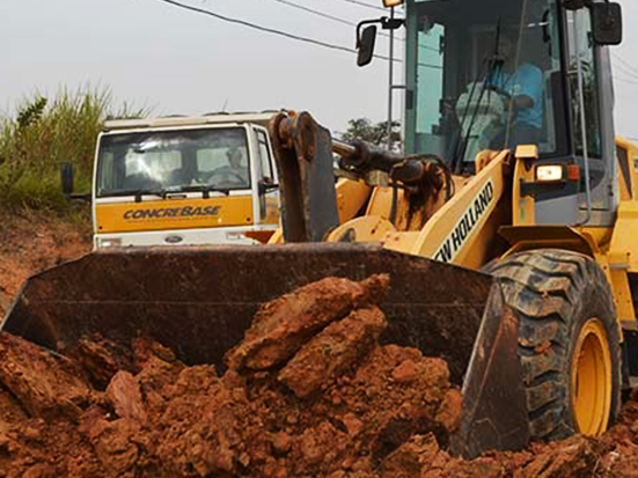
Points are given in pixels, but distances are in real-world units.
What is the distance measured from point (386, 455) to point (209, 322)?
1.10 m

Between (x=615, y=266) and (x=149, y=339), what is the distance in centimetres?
345

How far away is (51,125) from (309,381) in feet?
49.5

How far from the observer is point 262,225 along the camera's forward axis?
12716 mm

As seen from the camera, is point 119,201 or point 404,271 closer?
point 404,271

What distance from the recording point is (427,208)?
5910 mm

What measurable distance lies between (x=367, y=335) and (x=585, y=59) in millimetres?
3501

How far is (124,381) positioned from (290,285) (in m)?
0.80

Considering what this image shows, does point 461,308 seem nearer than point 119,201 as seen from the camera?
Yes

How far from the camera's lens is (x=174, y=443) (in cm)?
389

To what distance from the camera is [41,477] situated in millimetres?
4072

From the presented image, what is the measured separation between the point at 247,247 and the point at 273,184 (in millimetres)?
8440

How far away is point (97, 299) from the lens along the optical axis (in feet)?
15.7

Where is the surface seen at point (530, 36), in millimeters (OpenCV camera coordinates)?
(1312, -1254, 6526)

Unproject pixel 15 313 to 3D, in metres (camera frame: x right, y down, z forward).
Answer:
(-1.42, 0.35, 4.93)

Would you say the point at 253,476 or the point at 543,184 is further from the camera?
the point at 543,184

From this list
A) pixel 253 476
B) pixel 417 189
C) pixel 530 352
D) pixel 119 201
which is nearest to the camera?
pixel 253 476

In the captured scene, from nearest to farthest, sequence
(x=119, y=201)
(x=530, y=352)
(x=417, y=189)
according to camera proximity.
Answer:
(x=530, y=352) < (x=417, y=189) < (x=119, y=201)

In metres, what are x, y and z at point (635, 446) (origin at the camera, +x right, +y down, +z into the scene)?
(1.45, 0.95, 4.78)

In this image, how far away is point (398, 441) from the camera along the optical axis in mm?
3971

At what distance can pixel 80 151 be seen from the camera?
60.0 feet

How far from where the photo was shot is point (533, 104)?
6509 mm

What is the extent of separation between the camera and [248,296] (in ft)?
15.0
